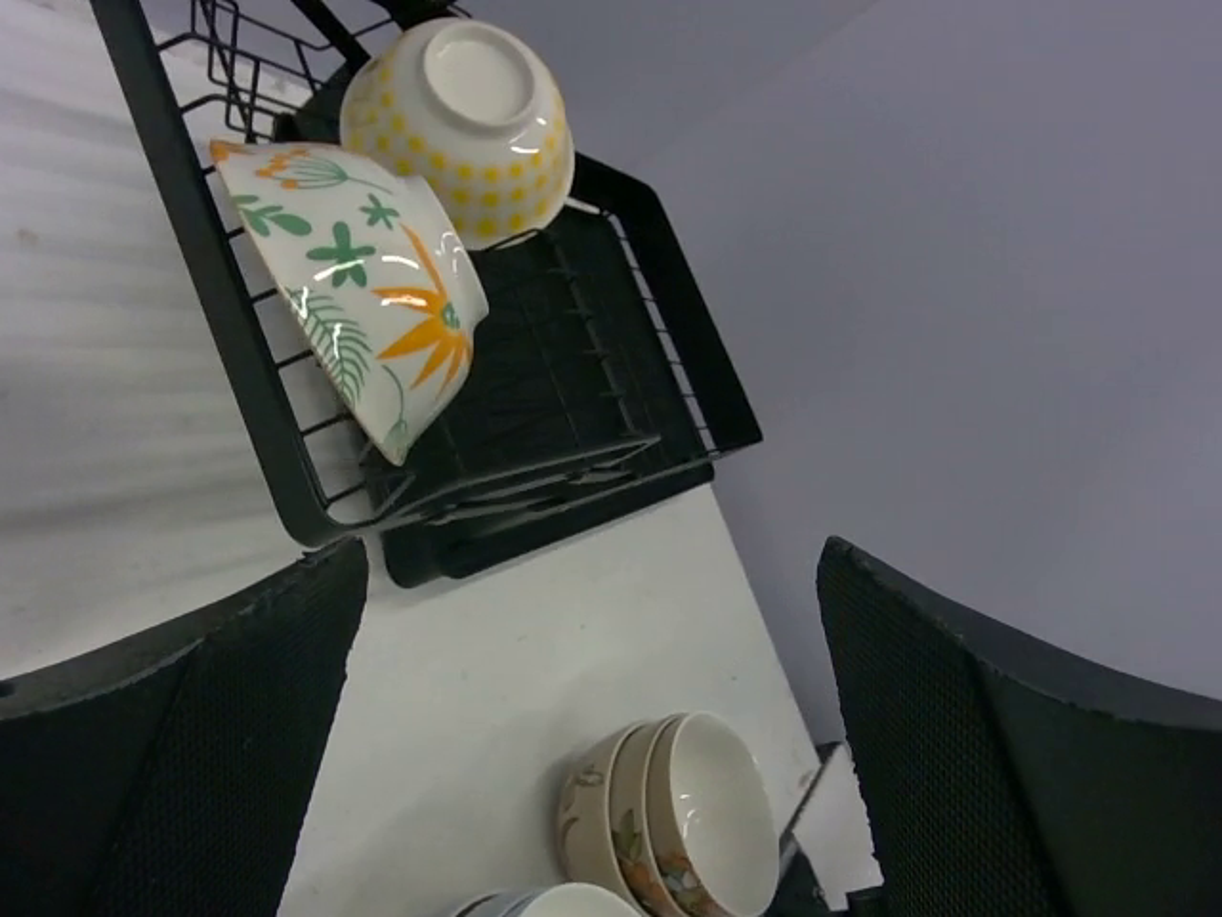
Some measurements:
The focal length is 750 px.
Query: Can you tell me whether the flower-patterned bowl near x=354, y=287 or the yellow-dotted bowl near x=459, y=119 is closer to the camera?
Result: the flower-patterned bowl
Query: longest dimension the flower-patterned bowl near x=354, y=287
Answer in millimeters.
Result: 92 mm
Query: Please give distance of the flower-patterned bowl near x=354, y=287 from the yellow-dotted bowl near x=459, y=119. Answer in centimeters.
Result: 16.2 cm
